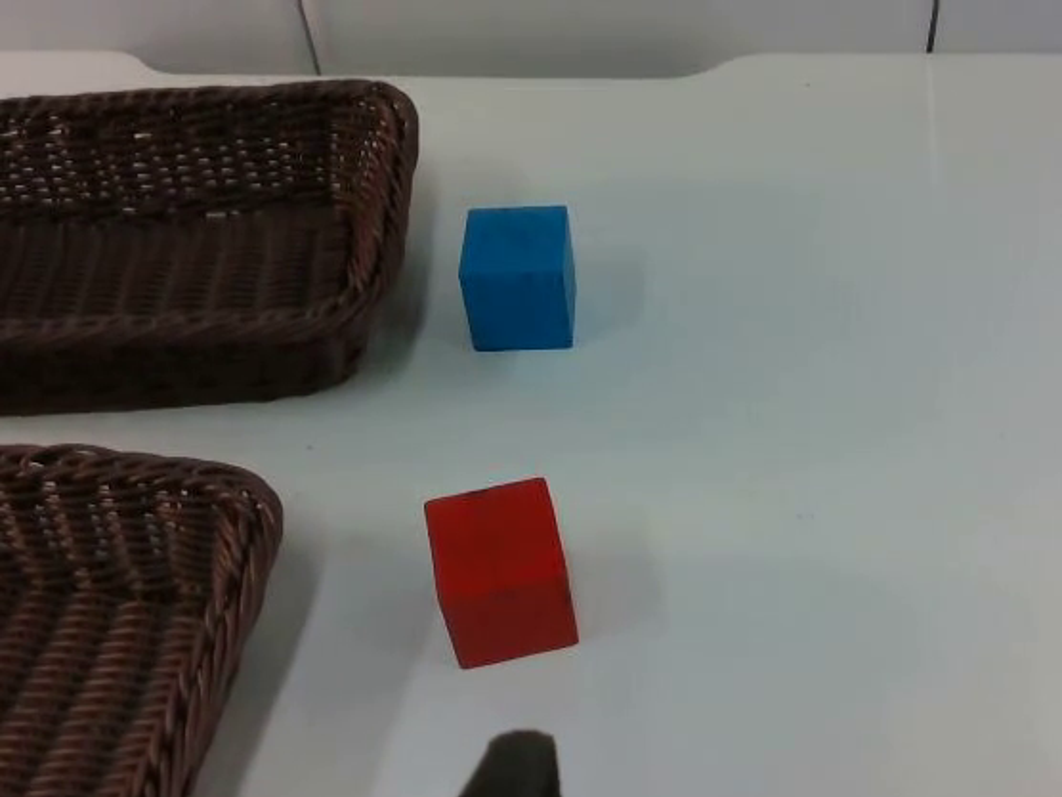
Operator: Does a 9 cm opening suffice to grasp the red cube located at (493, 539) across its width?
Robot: yes
